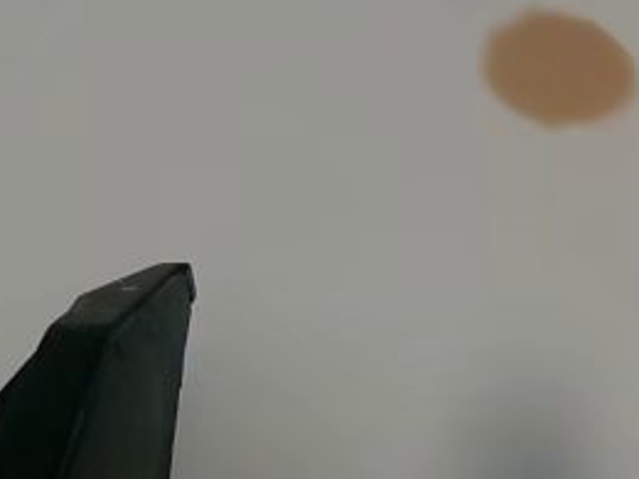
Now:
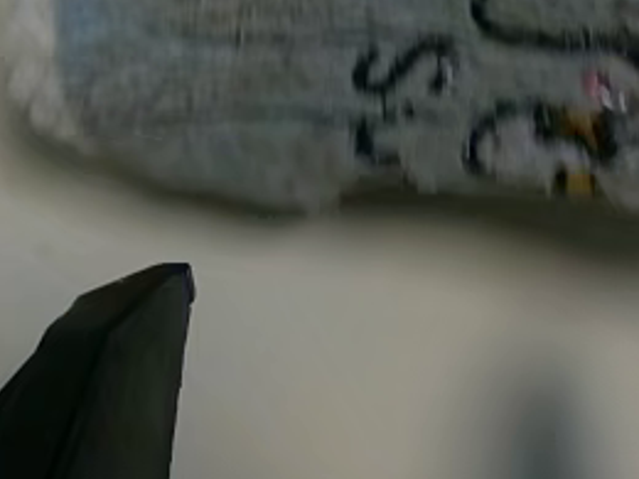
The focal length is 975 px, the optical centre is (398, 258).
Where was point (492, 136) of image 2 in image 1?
moved
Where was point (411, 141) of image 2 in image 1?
moved
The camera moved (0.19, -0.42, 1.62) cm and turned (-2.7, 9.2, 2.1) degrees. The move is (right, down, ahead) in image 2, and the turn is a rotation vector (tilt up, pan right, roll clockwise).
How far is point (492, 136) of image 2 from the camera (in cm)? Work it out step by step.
Match in image 1: it moved, so can't triangulate
Estimated depth ≈ 15.6 cm
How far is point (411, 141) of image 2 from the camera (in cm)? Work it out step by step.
Match in image 1: it moved, so can't triangulate
Estimated depth ≈ 15.9 cm
